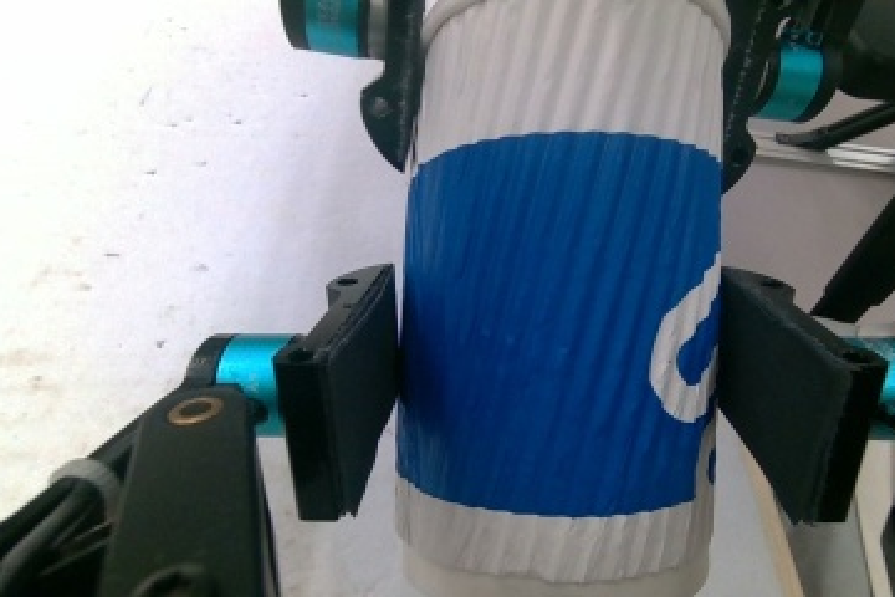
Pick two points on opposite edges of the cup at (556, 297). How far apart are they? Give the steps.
Real span ≈ 4.6 cm
Edges: (404, 293), (720, 302)
Span in the image = sqrt((720 - 404)^2 + (302 - 293)^2) = 316 px
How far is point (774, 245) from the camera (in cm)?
101.5
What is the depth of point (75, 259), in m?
0.196
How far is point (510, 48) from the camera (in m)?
0.069
